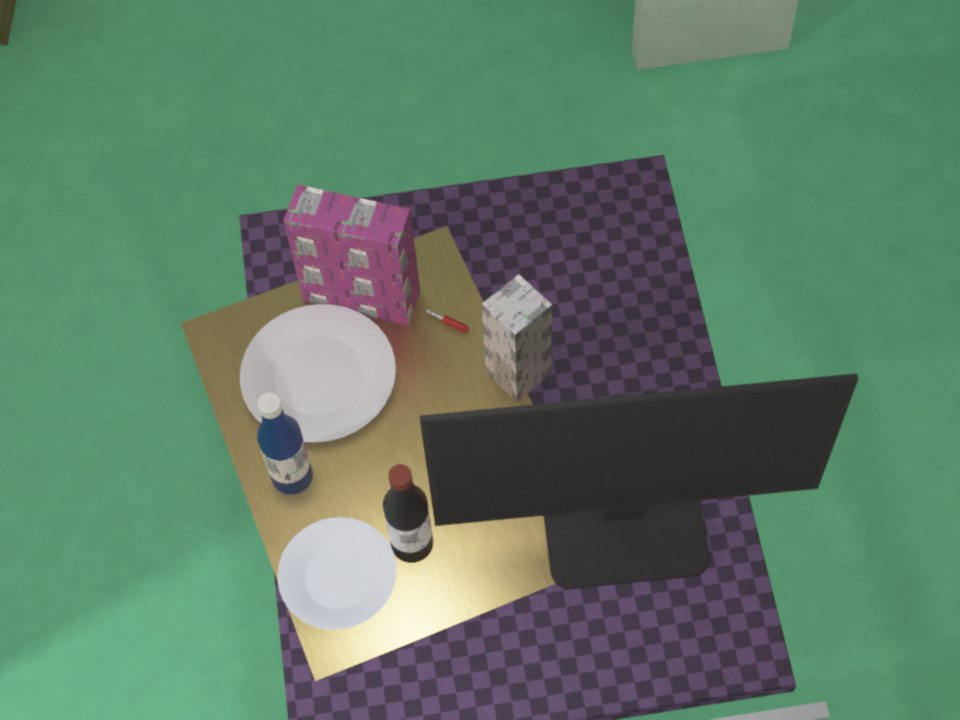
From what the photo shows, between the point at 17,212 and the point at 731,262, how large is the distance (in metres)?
1.448

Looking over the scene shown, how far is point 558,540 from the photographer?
2291 mm

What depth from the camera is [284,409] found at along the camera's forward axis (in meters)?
2.405

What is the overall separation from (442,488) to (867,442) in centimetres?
121.4

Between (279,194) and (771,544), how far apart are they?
121.5 cm

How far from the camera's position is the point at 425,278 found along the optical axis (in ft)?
8.237

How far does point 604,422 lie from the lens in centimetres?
200.0

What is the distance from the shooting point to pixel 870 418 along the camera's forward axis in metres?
3.090

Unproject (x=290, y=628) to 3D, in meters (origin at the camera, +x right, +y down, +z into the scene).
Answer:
(-0.259, 0.366, 2.254)

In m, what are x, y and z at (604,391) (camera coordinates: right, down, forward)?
(0.182, 0.046, 2.411)

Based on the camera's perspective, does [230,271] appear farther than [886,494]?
Yes

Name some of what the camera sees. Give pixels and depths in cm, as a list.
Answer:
- plate (337, 573): 228.5 cm
- plug (449, 321): 246.1 cm

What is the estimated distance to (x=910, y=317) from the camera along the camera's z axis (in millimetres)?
3190

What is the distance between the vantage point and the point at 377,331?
245.3 centimetres

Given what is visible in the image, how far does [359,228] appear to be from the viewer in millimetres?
2288

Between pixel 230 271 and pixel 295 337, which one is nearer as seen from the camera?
pixel 295 337

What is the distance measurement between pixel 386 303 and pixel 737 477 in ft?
1.928

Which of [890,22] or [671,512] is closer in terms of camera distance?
[671,512]
